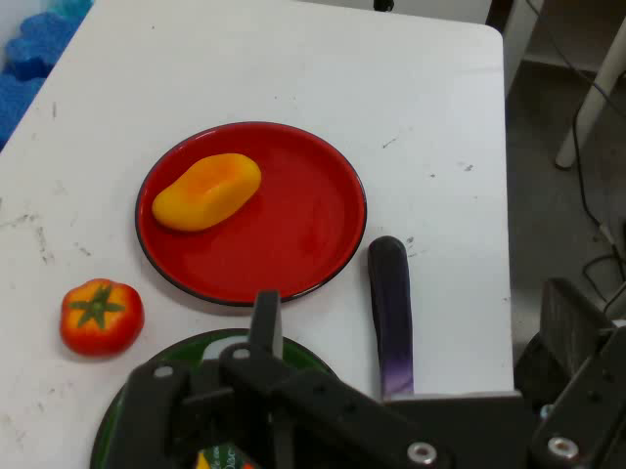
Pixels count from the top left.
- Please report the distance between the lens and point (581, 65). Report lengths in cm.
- It's 185 centimeters away.
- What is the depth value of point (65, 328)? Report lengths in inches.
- Somewhere near 21 inches.
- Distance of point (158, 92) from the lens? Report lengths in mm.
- It's roughly 742 millimeters from the lens.
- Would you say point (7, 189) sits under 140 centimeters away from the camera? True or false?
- true
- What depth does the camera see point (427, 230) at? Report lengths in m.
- I'd say 0.64 meters.
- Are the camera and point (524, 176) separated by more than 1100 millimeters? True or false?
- true
